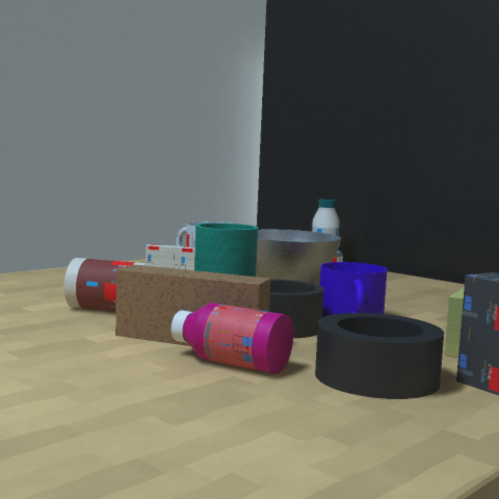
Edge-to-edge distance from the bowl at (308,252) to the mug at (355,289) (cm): 9
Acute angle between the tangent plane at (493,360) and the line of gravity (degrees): 0
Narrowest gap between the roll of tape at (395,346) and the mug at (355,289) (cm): 10
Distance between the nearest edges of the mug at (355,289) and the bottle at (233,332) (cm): 15
